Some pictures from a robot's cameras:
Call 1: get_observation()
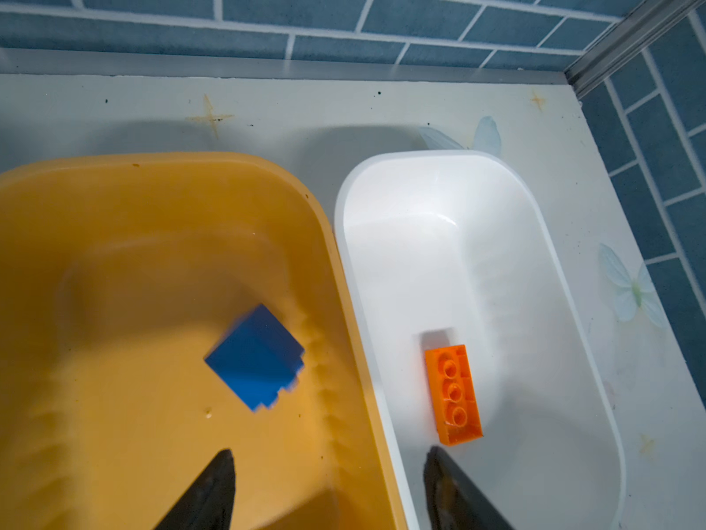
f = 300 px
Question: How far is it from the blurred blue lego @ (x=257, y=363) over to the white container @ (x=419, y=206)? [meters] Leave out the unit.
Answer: 0.168

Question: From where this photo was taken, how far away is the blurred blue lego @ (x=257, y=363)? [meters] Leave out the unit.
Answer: 0.149

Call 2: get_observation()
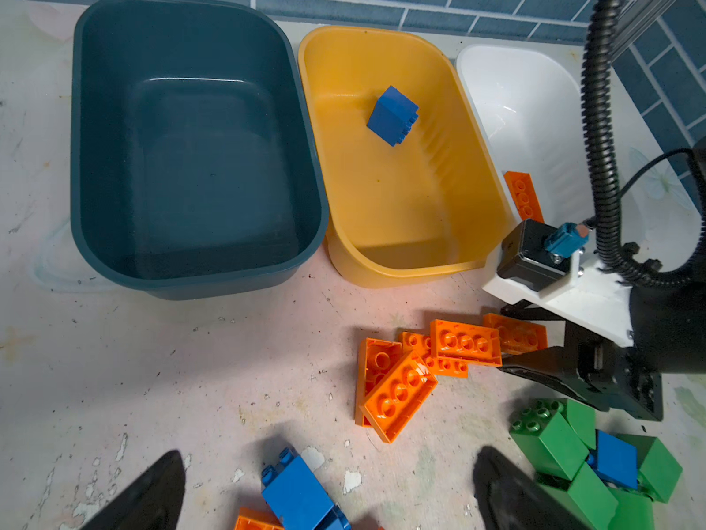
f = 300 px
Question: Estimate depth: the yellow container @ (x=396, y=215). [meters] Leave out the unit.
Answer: 0.321

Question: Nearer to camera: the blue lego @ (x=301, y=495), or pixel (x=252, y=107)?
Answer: blue lego @ (x=301, y=495)

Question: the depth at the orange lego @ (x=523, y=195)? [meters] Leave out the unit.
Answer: 0.361

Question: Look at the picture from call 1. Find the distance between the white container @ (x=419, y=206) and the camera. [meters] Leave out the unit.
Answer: 0.247

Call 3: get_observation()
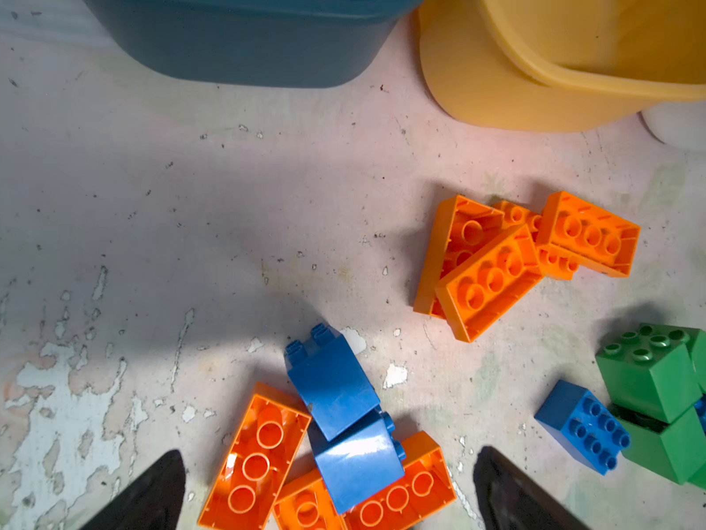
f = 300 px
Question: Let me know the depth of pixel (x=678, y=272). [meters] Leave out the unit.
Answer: 0.254

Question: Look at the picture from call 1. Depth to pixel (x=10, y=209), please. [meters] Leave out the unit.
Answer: 0.115

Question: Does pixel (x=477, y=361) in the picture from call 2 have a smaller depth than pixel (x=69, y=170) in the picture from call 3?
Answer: no

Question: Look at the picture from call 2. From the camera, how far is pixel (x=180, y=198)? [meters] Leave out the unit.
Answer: 0.259

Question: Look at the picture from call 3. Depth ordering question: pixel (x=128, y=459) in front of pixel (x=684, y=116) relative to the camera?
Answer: yes

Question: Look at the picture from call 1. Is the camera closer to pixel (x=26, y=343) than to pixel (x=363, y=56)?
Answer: yes

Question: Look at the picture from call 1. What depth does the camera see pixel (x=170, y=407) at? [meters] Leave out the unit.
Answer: 0.159

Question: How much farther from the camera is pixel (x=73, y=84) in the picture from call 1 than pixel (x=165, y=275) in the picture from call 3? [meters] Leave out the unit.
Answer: 0.044

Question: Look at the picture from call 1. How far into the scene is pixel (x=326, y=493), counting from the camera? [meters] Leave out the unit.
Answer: 0.175

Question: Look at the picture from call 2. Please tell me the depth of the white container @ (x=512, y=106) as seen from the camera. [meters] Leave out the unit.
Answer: 0.413

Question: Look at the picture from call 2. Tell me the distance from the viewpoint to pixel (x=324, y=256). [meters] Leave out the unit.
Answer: 0.282

